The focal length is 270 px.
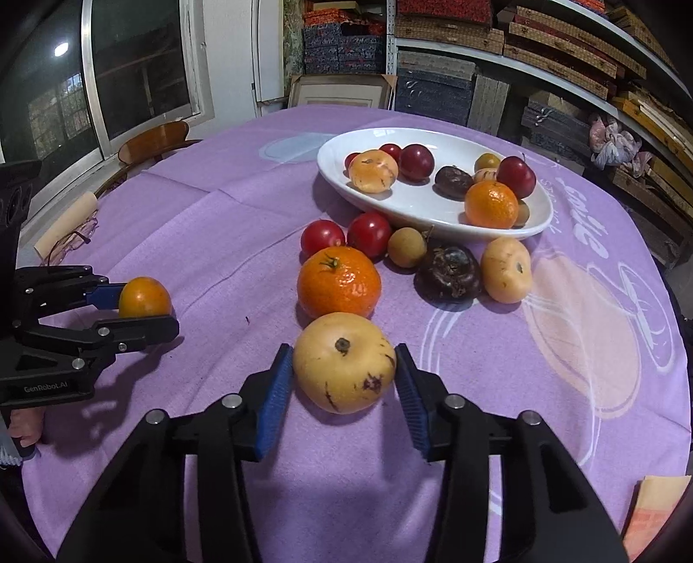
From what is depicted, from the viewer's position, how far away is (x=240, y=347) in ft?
0.48

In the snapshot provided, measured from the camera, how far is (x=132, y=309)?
0.12m

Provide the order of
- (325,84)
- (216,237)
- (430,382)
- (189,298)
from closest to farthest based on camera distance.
(430,382)
(189,298)
(216,237)
(325,84)

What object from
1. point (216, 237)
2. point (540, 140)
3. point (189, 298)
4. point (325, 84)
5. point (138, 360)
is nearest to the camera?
point (138, 360)

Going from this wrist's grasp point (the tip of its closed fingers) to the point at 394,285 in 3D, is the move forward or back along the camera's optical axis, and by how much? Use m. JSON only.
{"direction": "forward", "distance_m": 0.048}

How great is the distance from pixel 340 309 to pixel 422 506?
0.352ft

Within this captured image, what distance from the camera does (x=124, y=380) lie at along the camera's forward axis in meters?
0.12

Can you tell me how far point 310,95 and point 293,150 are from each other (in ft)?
4.11

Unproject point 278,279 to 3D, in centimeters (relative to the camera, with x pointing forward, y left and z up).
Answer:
(18.1, 4.5, 0.4)

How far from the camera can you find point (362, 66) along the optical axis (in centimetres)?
111.4

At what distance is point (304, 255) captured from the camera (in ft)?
0.65

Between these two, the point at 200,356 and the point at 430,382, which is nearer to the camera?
the point at 430,382

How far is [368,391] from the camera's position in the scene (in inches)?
3.93

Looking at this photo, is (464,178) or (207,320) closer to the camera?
(207,320)

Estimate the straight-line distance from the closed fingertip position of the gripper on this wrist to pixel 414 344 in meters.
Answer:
0.04

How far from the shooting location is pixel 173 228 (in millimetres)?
226

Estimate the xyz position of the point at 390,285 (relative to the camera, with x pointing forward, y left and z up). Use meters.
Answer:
(0.177, -0.032, 0.000)

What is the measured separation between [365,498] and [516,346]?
12.7 centimetres

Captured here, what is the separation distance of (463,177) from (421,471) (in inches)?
9.99

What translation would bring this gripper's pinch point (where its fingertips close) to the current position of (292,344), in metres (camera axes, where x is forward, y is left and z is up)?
(0.019, 0.030, 0.003)

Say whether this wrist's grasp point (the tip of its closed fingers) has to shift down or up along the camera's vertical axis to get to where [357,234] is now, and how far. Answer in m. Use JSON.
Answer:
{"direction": "up", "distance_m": 0.071}

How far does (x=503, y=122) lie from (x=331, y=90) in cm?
93.4

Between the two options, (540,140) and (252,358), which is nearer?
(252,358)

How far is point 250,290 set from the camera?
17.5cm

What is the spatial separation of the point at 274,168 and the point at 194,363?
0.874ft

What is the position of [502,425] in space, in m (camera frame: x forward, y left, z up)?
(0.066, -0.052, -0.046)

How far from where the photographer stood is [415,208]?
22.8 cm
